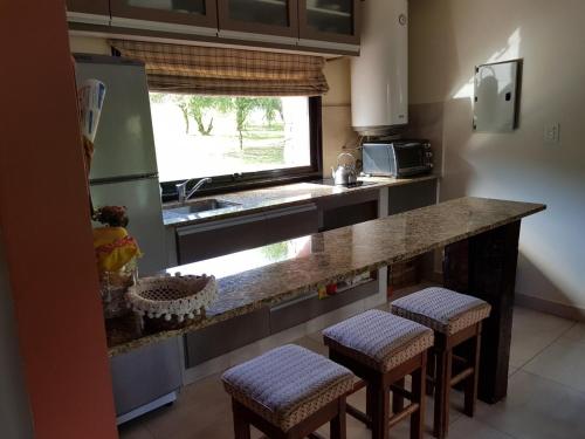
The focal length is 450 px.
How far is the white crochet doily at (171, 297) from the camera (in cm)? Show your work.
Endpoints: (126, 296), (214, 297)
True size ≈ 19.3 cm
Apparent size = √((214 - 126)² + (297 - 296)²) = 88 px
Distance = focal length · true size / apparent size = 450 · 19.3 / 88 = 98.7 cm
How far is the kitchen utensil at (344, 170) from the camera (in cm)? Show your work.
Endpoints: (344, 151), (344, 185)
True size ≈ 24.8 cm
Apparent size = 185 - 151 = 34 px
Distance = focal length · true size / apparent size = 450 · 24.8 / 34 = 328.2 cm
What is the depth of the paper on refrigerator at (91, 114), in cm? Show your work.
Endpoints: (97, 79), (84, 136)
True size ≈ 11.8 cm
Apparent size = √((97 - 84)² + (136 - 79)²) = 58 px
Distance = focal length · true size / apparent size = 450 · 11.8 / 58 = 91.6 cm
